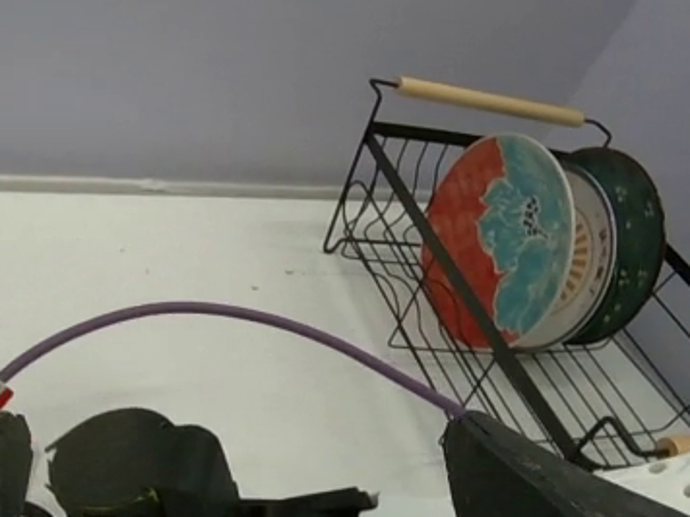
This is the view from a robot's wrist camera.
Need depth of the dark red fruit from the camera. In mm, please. no dark red fruit visible
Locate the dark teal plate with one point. (x=634, y=231)
